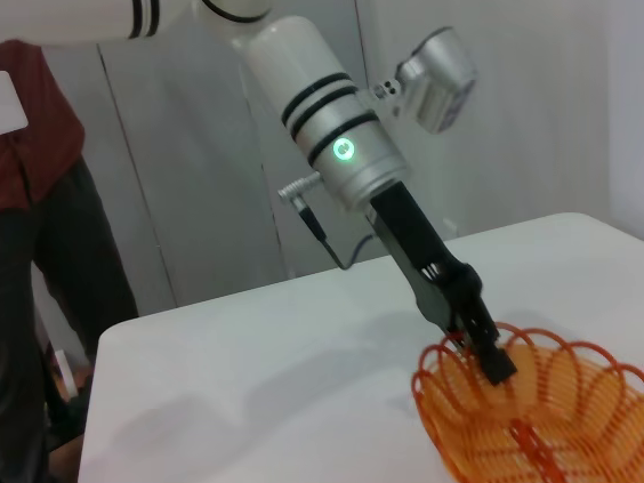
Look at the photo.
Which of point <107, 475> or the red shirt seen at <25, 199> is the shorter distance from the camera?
point <107, 475>

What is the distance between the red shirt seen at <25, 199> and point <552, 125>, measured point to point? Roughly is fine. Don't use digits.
ninety centimetres

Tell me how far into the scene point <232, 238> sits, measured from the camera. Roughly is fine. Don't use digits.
two hundred fifteen centimetres

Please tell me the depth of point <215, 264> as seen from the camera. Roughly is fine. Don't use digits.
two hundred eighteen centimetres

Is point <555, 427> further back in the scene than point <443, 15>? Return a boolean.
false

